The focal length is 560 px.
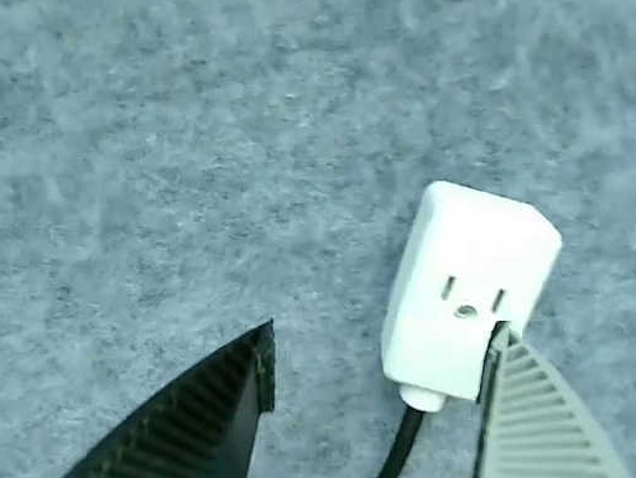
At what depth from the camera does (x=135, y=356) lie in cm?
15.5

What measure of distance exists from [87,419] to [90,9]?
0.110 meters

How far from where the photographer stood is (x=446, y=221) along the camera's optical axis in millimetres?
125

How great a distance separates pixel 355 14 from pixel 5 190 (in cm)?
9.9

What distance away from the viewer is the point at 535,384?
104 mm

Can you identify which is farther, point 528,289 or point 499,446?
point 528,289

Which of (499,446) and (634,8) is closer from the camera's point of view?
(499,446)

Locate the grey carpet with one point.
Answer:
(95,150)

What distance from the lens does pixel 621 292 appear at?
0.505 ft

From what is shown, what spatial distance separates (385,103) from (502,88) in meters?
0.029

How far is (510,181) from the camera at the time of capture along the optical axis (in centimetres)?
14.6

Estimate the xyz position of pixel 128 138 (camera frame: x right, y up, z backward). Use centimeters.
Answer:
(-4.8, 2.5, -14.1)

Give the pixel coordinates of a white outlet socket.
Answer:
(468, 289)

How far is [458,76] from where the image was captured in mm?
140

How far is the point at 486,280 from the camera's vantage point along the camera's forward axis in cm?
12.6

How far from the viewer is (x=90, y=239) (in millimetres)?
147

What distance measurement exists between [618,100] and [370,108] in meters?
0.061

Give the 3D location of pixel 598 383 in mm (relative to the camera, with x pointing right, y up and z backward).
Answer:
(79, -41, -160)
